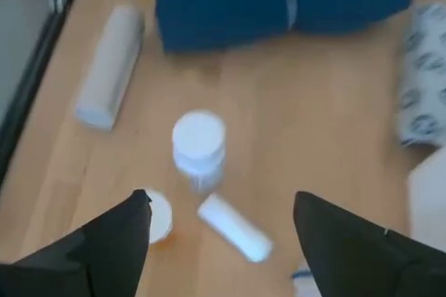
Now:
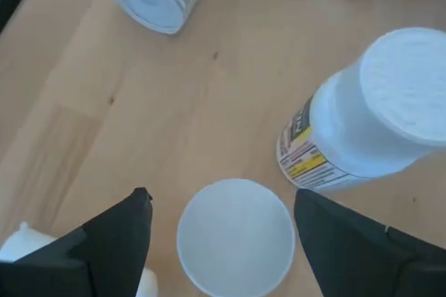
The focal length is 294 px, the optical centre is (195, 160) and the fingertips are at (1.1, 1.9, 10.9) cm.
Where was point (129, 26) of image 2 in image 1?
[86, 130]
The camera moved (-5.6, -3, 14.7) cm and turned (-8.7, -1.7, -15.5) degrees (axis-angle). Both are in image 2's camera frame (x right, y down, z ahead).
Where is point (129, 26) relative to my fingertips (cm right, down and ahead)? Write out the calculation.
Match in image 1: (86, 130)
Lens distortion: small
Corrected for the turn = (86, 130) rotated by (8.7, 1.7, 15.5) degrees = (110, 57)
Disparity in y = 57 - 26 = 31 px
Pixels from centre = 57 - 160 = -103 px
Depth = (focal length * move down - pixels from centre * move ahead) / disparity = (294 * (-3) - (-103) * 14.7) / 31 = (-882 - (-1514.1)) / 31 = 632.1 / 31 = 20.4 cm
Right of the camera = (x - centre x) * depth / focal length = (129 - 195) * 20.4 / 294 = -4.6 cm
Down from the camera = (y - centre y) * depth / focal length = (26 - 160) * 20.4 / 294 = -9.3 cm
From the fingertips = (right, down, depth) - fingertips = (-4.6, -9.3, 20.4) - (1.1, 1.9, 10.9) = (-5.7, -11.2, 9.5) cm
Between the fingers? no
